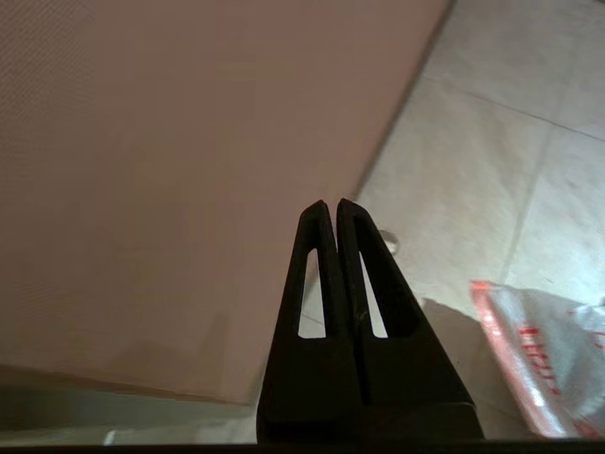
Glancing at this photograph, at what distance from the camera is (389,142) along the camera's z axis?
894mm

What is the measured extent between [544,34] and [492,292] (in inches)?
33.80

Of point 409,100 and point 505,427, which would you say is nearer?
point 505,427

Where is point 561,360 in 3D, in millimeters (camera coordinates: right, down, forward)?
(285, 148, 458)

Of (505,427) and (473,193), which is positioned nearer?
(505,427)

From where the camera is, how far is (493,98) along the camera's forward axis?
3.165 ft

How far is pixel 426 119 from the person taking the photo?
92.8 centimetres

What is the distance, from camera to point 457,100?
3.140 feet

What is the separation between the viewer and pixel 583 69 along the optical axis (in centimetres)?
101.3

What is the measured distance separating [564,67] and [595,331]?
84.2 cm

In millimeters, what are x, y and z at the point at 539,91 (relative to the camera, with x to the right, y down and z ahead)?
(555, -321, 979)

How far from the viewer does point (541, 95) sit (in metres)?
0.97

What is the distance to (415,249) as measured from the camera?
78.3 cm

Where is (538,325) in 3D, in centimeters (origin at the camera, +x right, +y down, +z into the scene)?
(27.7, 11.6, 48.8)

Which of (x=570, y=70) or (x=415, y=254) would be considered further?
(x=570, y=70)

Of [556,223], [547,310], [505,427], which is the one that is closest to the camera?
[547,310]

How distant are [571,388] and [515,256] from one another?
1.234 ft

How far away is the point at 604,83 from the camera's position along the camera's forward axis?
99.6 cm

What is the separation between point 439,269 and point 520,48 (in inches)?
25.99

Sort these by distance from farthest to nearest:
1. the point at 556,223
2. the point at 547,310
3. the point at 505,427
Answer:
the point at 556,223 > the point at 505,427 > the point at 547,310

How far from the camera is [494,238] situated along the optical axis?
2.630 ft

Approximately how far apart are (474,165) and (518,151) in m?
0.11

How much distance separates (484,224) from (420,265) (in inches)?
6.53
